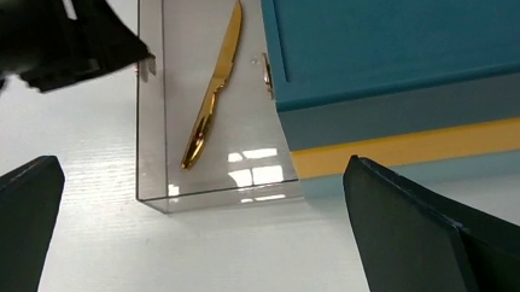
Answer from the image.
Prompt: How much does the wrist need to advance for the fingertips to be even with the golden utensil seen at (223,66)? (in mm) Roughly is fine. Number only.
Response: 301

Prompt: Based on this wrist cam shot, is the golden utensil seen at (223,66) left of where the TCP is now?
Response: No

